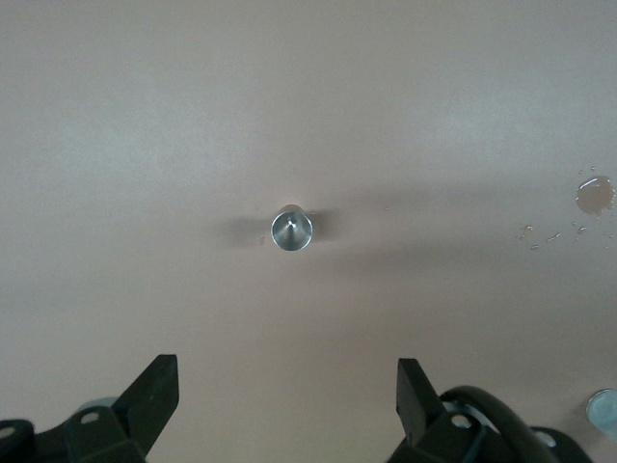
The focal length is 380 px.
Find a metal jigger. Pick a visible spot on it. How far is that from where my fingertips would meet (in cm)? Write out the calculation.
Where the fingertips would meet: at (287, 377), depth ≈ 16.4 cm
Metal jigger: at (292, 226), depth ≈ 44.7 cm
Ahead = object depth − fingertip depth = 44.7 − 16.4 = 28.3 cm
Right of the fingertips ≈ -1.2 cm
Down from the fingertips ≈ -7.4 cm
Straight-line distance = √(ahead² + right² + down²) = √(28.3² + (-1.2)² + (-7.4)²) = 29.3 cm
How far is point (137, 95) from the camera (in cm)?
50.9
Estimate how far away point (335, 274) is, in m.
0.573
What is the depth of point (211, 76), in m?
0.511
